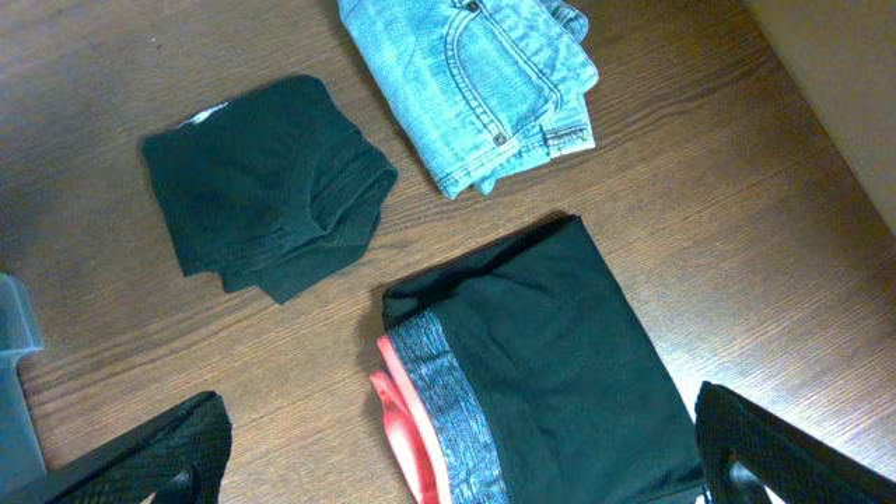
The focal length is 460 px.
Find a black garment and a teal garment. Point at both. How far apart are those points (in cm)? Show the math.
Black garment: at (549, 342), depth ~ 33.5 cm
Teal garment: at (272, 177), depth ~ 33.6 cm
Difference across the image ~ 23.9 cm
Depth difference = 33.6 - 33.5 = 0.1 cm
Total distance = sqrt(difference across the image**2 + depth difference**2) = sqrt(23.9**2 + 0.1**2) = 23.9 cm
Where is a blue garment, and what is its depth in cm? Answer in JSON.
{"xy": [483, 70], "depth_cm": 35.1}
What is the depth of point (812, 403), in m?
0.356
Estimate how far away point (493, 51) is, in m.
0.353
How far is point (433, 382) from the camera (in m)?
0.303
